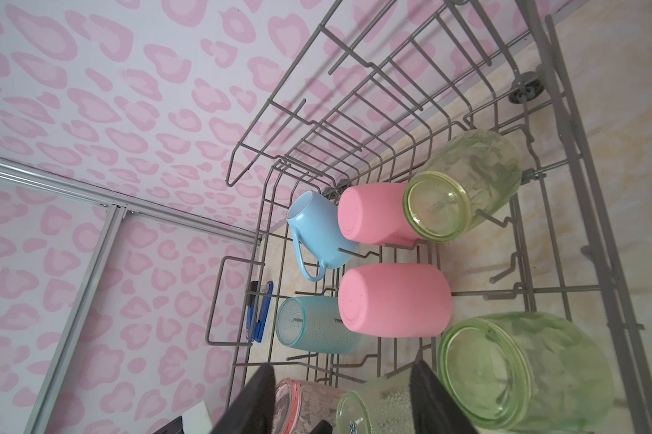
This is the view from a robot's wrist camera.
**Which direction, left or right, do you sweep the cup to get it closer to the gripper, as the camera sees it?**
left

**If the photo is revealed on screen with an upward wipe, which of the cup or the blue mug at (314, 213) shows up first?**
the cup

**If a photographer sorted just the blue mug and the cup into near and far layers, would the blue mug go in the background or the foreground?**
the background

